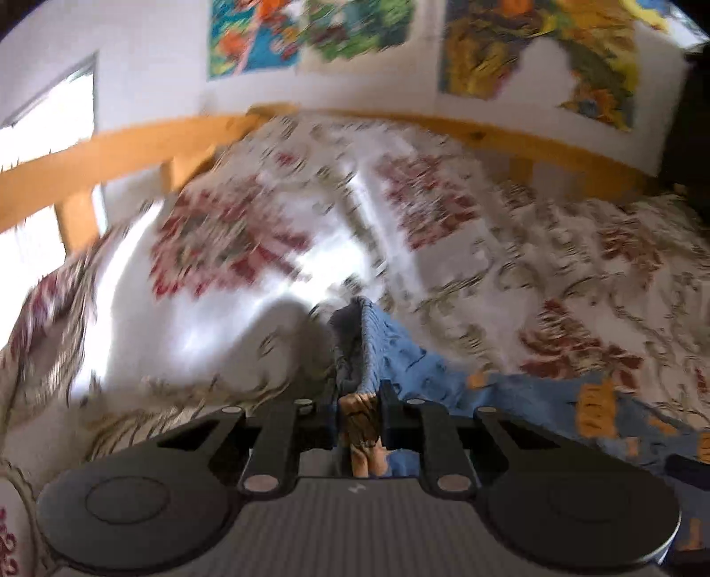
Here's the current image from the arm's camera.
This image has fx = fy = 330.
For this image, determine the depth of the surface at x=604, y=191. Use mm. It's 578 mm away.
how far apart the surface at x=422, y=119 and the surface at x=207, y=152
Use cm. ~41.8 cm
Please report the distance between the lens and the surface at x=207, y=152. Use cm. About 43.2 cm.
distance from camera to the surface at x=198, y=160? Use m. About 0.414 m from the camera.
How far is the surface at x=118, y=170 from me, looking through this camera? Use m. I'd estimate 0.268 m.
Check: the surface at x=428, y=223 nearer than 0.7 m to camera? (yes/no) yes
